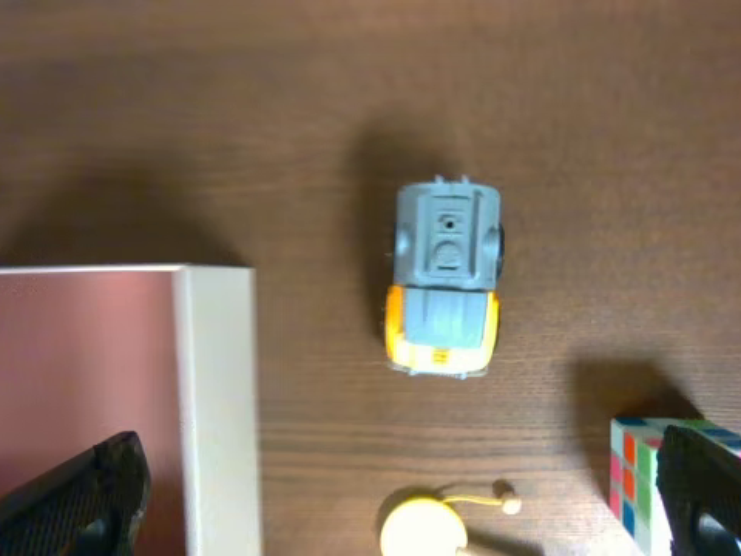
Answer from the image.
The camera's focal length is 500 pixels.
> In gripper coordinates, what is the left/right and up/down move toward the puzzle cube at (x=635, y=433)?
Right: 5.1 inches, then down: 4.5 inches
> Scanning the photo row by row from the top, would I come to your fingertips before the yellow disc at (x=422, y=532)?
Yes
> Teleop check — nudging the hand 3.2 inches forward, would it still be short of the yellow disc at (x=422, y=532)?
Yes
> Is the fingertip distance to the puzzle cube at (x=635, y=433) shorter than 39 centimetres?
Yes
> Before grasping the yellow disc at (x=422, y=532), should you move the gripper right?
Yes
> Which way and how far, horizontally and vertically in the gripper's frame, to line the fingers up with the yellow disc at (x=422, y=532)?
Right: 0.8 inches, then down: 7.7 inches
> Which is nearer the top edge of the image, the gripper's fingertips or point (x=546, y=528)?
The gripper's fingertips
